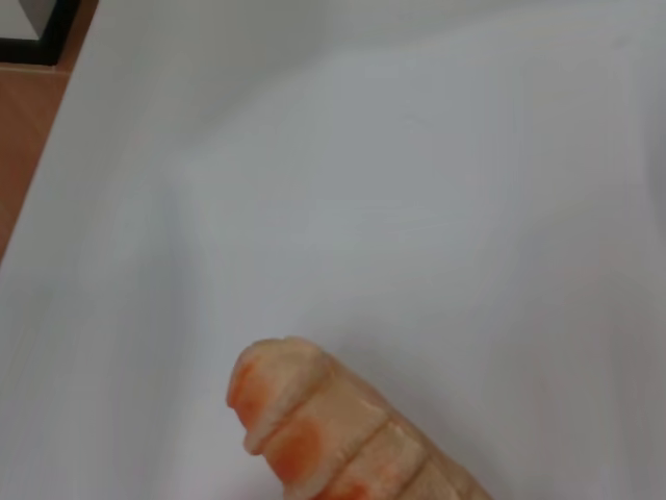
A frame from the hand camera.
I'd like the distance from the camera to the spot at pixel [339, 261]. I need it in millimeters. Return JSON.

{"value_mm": 243}

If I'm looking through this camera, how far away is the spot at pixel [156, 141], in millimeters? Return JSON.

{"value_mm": 268}

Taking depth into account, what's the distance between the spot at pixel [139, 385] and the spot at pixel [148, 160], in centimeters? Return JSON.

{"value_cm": 9.5}

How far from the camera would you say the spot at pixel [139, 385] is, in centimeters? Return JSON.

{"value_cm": 22.3}

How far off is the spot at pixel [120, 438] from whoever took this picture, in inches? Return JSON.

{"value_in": 8.5}

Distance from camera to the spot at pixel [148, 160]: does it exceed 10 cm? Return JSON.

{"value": true}

